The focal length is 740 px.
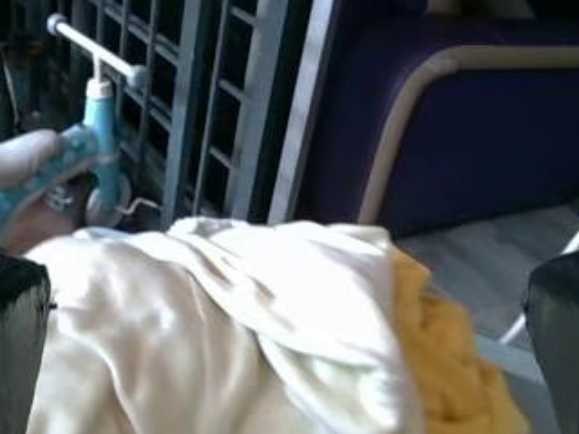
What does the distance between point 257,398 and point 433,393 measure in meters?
0.087

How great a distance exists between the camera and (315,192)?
135.2 cm

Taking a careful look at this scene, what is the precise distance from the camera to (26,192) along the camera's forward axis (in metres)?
1.120

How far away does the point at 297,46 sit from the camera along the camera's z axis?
1.076 m

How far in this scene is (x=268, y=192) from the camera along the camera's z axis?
1177 mm

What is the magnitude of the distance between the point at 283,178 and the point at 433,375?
0.885 meters

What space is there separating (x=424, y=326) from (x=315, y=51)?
824 mm

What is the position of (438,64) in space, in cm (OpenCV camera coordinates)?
(24.0, -24.8, 121.5)

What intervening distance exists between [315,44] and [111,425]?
926 mm

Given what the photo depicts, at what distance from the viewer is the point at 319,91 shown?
111.7cm

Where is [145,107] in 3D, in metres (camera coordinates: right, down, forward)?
(-0.249, -0.189, 1.251)

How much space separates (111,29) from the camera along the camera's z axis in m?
1.375

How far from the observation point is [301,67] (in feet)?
3.607

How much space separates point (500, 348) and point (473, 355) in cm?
8.5

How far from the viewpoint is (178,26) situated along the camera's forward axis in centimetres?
121.2

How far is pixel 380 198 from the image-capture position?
129.9cm

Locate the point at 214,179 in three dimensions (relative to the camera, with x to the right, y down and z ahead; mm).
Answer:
(-125, -61, 1209)
